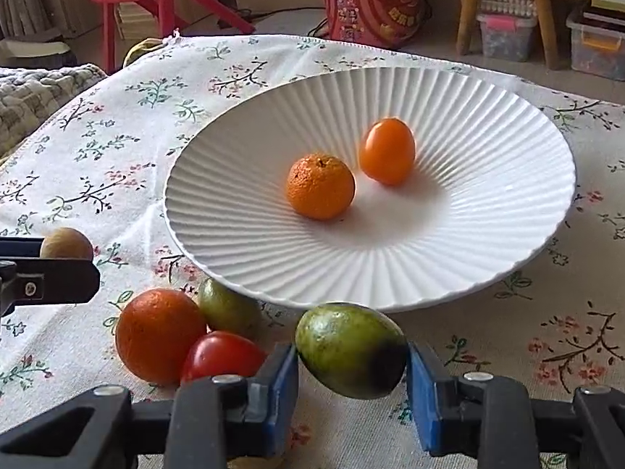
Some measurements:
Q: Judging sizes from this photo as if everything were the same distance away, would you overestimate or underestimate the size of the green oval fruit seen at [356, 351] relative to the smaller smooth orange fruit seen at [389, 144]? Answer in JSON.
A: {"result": "overestimate"}
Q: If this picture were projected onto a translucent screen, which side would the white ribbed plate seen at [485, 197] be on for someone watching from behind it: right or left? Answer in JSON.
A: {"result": "left"}
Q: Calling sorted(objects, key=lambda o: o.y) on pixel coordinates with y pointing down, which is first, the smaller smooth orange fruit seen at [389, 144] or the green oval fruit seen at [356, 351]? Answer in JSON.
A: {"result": "the smaller smooth orange fruit"}
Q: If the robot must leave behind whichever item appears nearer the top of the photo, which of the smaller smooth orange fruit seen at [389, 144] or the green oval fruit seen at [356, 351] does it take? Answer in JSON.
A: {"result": "the green oval fruit"}
